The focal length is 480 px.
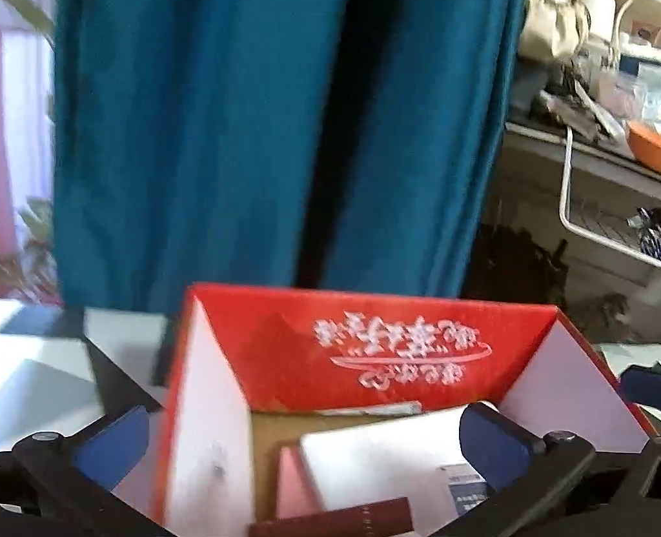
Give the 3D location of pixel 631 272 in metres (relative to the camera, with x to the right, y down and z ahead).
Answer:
(0.756, 0.001, 1.042)

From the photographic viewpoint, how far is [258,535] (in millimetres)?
255

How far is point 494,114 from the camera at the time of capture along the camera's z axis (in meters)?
0.506

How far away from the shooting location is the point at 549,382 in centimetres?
36.9

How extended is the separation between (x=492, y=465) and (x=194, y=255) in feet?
1.320

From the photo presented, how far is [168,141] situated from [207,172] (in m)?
0.045

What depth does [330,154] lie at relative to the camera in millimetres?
460

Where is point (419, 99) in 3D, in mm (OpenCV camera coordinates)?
(83, -156, 423)

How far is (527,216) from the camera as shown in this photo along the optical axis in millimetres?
1069

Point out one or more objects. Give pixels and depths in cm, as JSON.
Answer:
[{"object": "teal curtain", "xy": [286, 69], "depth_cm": 36.8}, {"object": "slim dark red box", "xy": [331, 522], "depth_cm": 25.4}, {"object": "flat white box", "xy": [376, 457], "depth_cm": 33.0}, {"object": "open red cardboard box", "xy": [312, 346], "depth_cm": 36.1}]

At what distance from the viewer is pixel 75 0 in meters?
0.289

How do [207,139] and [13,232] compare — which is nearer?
[207,139]

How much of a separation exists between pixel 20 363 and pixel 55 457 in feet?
1.325

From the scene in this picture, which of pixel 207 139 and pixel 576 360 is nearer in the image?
pixel 576 360

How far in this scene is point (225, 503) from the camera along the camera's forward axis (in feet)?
0.799

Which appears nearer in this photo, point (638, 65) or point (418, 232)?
point (418, 232)

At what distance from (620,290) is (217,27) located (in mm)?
1124

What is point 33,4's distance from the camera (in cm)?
62.7
